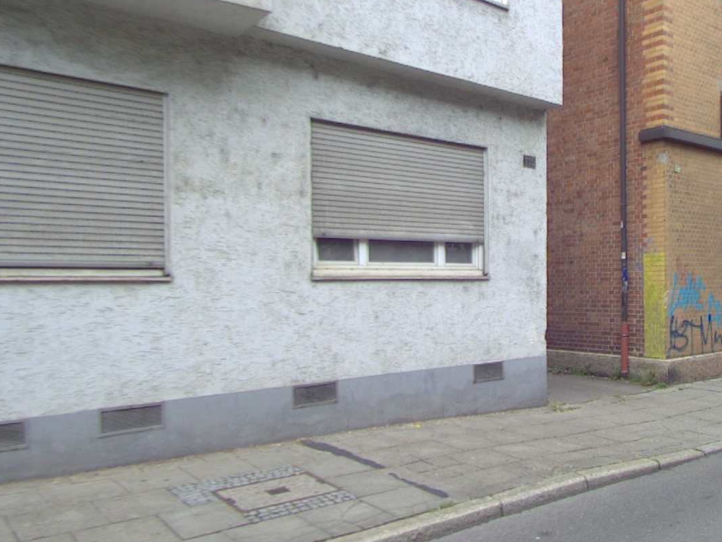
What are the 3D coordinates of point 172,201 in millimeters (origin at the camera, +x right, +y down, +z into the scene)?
(-1600, -572, 6041)

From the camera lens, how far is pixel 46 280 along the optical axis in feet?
18.0

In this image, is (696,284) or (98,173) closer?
(98,173)

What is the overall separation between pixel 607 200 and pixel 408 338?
5.82 meters

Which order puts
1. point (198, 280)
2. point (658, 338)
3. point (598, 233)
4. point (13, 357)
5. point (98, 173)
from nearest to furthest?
point (13, 357) < point (98, 173) < point (198, 280) < point (658, 338) < point (598, 233)

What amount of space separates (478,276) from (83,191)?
4366mm

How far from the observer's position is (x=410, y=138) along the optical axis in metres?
7.55

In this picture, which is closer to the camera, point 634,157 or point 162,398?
point 162,398

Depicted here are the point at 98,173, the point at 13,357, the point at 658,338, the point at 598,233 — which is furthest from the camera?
the point at 598,233

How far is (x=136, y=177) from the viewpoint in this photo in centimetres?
589

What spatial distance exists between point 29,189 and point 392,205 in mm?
3426

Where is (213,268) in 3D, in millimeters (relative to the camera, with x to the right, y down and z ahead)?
(-1298, -18, 6253)

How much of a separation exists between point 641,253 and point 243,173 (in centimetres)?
732

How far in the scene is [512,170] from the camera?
27.5ft

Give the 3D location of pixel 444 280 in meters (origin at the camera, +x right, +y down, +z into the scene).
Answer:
(0.97, 0.11, 7.77)

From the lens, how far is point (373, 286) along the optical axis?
722 cm

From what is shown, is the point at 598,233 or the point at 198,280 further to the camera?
the point at 598,233

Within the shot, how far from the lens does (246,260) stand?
6.41 m

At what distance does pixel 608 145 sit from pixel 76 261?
353 inches

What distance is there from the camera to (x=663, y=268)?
416 inches

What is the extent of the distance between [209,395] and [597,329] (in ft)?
25.5

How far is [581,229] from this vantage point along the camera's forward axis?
12.0m

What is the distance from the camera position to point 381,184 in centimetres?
732
